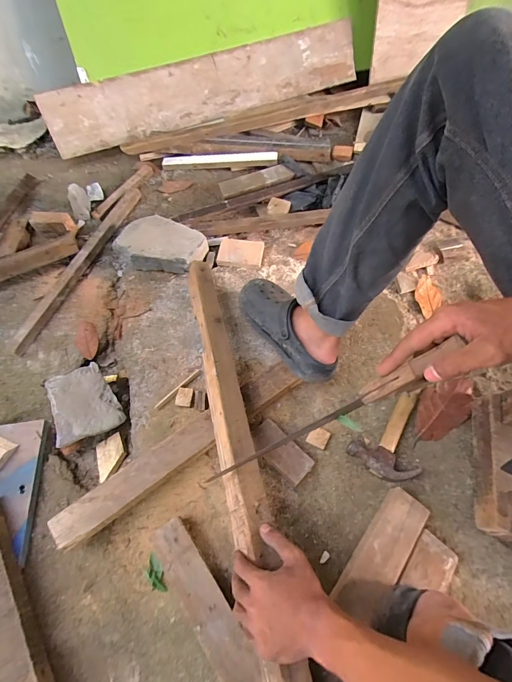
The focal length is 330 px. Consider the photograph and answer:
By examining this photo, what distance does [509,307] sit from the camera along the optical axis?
11.79 inches

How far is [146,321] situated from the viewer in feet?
2.545

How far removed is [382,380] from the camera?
0.353 metres

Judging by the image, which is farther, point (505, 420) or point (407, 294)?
point (407, 294)

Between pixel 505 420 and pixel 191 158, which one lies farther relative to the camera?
pixel 191 158

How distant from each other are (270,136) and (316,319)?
805 mm

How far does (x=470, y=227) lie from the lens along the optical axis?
1.228 feet

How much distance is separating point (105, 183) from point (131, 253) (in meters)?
0.399

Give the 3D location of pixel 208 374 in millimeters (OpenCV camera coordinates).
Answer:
(-88, 62, 617)

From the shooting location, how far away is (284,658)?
1.234ft

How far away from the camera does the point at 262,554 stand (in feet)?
1.456

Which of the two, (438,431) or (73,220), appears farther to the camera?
(73,220)

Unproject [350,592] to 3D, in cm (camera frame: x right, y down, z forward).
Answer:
(13.6, 36.0, 47.6)

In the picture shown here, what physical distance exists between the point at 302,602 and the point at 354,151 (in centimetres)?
115.0

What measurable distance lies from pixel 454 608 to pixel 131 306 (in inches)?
30.95

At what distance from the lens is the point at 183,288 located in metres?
0.811

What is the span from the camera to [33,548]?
0.564 metres

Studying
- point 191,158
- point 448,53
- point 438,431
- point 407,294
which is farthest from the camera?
point 191,158

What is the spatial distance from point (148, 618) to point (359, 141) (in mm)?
1291

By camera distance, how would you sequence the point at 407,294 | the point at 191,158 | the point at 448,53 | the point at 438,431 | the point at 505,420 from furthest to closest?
the point at 191,158 > the point at 407,294 > the point at 438,431 > the point at 505,420 > the point at 448,53

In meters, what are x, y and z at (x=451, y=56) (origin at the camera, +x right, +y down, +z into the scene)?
(0.199, -0.290, 0.338)

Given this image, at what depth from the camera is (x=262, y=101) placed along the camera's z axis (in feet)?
3.650

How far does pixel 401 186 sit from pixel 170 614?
2.315ft
